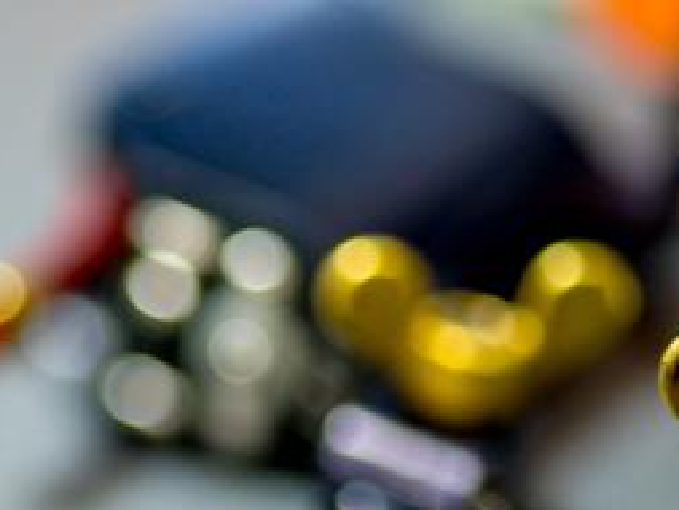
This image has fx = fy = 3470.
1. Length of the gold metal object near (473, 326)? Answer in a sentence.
It measures roughly 1.2 inches.
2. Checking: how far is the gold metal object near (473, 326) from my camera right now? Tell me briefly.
About 13.3 inches.
